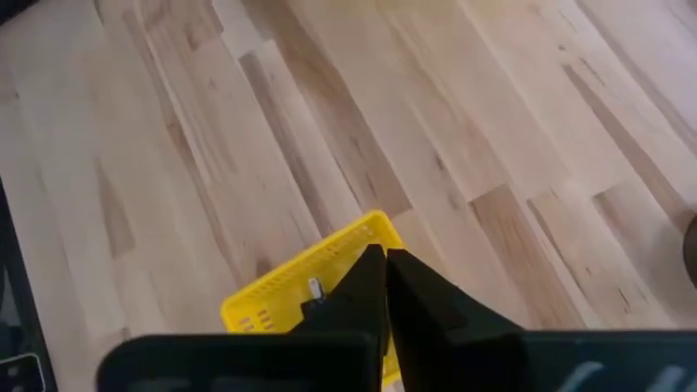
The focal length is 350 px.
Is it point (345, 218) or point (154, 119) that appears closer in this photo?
point (345, 218)

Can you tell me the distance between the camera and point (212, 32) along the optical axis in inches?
15.79

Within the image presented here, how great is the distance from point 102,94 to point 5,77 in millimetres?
153

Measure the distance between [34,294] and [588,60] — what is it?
61.8cm

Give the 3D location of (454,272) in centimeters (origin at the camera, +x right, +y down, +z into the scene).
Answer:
(8.9, 6.6, 31.3)

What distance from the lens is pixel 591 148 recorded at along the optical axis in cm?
31.0

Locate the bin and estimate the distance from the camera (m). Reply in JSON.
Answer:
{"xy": [295, 285], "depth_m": 0.330}

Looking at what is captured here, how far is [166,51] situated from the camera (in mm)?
408

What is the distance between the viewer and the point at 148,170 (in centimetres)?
38.6

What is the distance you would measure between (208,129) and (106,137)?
0.429ft

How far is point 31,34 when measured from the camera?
452mm

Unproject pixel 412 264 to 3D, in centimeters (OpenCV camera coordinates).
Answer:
(1.5, 1.7, 9.0)

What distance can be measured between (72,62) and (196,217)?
0.889ft

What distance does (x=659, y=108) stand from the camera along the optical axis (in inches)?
12.00

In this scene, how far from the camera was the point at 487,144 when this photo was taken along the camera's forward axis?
32.6cm

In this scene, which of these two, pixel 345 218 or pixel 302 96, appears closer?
pixel 345 218

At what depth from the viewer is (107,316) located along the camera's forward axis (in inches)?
14.40

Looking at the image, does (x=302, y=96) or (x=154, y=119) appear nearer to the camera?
(x=302, y=96)
